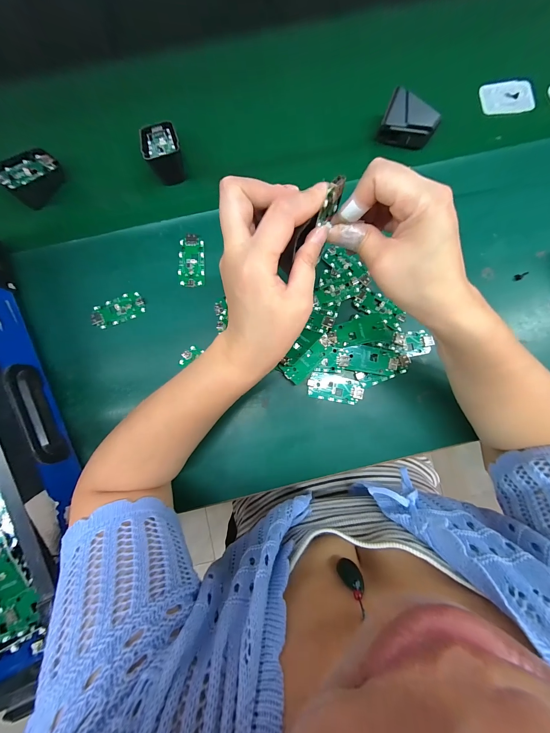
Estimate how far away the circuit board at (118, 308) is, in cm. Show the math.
Endpoints: (91, 322), (144, 299)
Physical span ≈ 7.0 cm
Span in the image = √((144 − 91)² + (322 − 299)²) = 58 px
Focal length ≈ 270 px
Distance from the camera = focal length × physical span / span in the image = 270 × 7.0 / 58 = 32.6 cm
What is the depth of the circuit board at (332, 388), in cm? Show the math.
Endpoints: (307, 382), (364, 392)
Physical span ≈ 6.8 cm
Span in the image = √((364 − 307)² + (392 − 382)²) = 58 px
Distance from the camera = focal length × physical span / span in the image = 270 × 6.8 / 58 = 31.7 cm
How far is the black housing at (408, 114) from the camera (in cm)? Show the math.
Endpoints: (408, 90), (385, 144)
Physical span ≈ 7.3 cm
Span in the image = √((408 − 385)² + (144 − 90)²) = 59 px
Distance from the camera = focal length × physical span / span in the image = 270 × 7.3 / 59 = 33.4 cm
